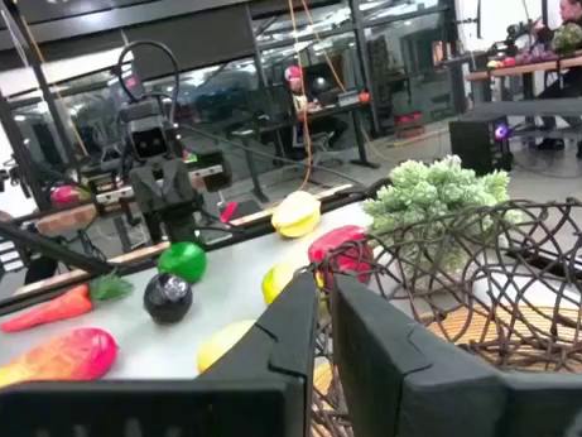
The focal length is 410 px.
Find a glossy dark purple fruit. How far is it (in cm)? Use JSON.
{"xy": [168, 291], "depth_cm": 51.7}
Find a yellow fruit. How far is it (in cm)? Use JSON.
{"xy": [210, 349], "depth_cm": 35.9}
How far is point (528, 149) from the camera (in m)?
3.639
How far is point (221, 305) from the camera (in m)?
0.539
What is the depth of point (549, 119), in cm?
343.9
